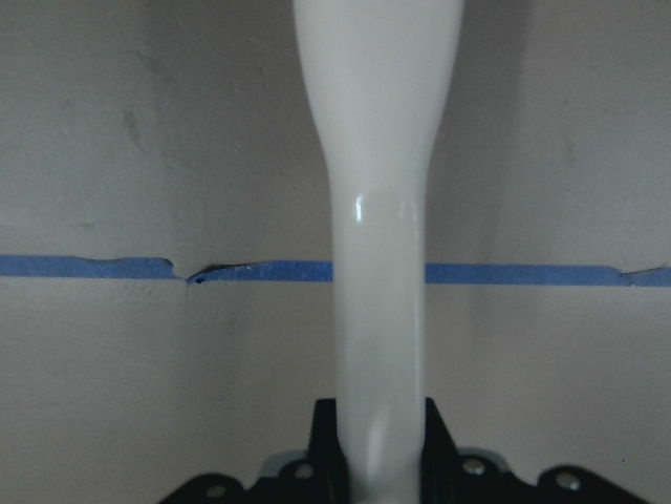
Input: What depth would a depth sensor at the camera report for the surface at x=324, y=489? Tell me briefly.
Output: About 10.6 centimeters from the camera.
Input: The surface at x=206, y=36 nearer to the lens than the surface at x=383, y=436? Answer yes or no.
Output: no
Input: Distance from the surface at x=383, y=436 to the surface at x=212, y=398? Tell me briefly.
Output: Best guess: 13.4 centimeters.
